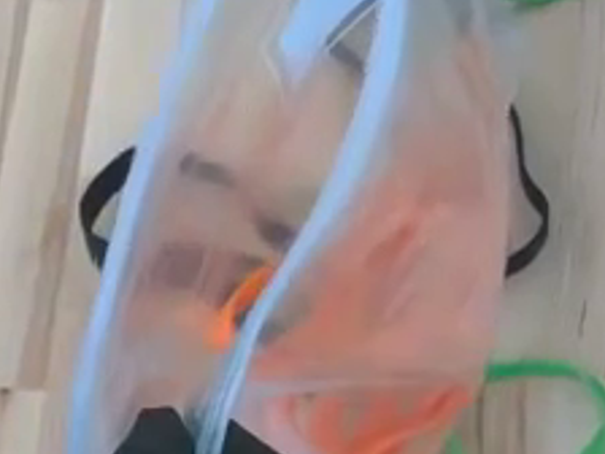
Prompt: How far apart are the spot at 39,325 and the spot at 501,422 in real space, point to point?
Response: 19.5 cm.

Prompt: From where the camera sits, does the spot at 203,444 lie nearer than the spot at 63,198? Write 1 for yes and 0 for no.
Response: 1

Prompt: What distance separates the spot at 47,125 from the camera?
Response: 42.1 cm.

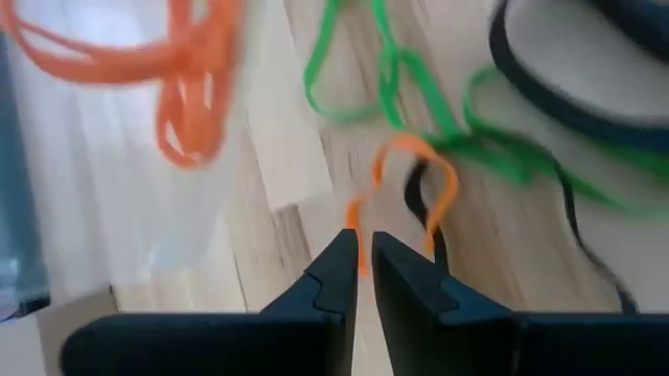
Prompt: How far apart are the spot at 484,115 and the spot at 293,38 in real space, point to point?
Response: 10.7 cm.

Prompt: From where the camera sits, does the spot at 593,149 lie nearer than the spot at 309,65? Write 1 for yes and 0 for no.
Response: 1

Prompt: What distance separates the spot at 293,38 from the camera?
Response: 18.0 cm.

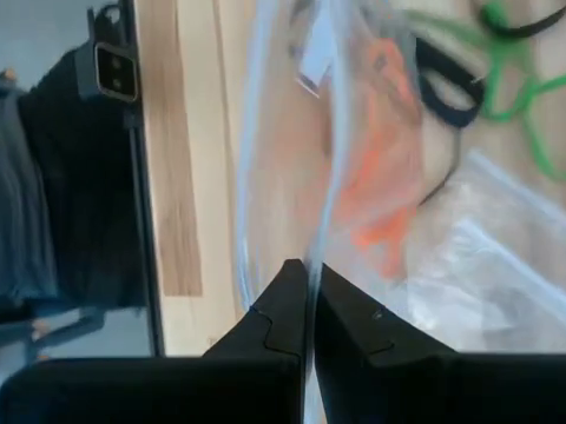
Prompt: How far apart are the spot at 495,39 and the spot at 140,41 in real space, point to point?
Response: 30.2 cm.

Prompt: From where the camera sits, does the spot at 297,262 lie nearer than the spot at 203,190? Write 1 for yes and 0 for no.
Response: 1

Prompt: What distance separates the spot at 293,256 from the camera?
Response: 30.9 cm.

